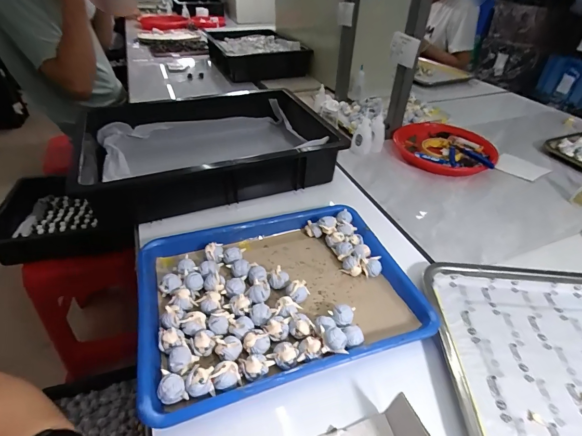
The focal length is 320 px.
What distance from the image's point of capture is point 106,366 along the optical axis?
3.523 ft

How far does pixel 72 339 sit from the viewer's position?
3.217ft

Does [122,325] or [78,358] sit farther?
[122,325]

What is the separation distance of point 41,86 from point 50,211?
0.454 metres

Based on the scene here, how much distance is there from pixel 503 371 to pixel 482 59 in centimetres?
248.1

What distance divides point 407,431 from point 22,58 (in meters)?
1.440

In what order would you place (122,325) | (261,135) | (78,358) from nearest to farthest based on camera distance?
(261,135), (78,358), (122,325)

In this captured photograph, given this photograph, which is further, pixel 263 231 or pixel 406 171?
pixel 406 171

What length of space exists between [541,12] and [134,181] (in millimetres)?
2164

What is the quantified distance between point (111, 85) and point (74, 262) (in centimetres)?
108.5

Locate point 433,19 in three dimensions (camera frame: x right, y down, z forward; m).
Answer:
(0.583, -0.809, 1.319)

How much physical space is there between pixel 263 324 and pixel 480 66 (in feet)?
8.582

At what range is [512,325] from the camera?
0.395 m

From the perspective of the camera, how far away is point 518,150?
748 mm

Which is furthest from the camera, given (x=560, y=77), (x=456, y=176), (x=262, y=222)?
(x=560, y=77)

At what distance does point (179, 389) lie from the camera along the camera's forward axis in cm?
30.7

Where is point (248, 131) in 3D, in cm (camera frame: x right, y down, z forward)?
(-11.8, -24.3, 90.3)

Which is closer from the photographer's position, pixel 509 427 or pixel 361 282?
pixel 509 427

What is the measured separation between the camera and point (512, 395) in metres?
0.331

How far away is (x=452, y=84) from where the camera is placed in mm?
1173

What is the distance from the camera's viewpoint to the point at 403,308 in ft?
1.325

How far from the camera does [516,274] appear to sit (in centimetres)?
43.5

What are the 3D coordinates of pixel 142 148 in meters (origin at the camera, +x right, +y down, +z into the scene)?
(-0.376, -0.177, 0.820)
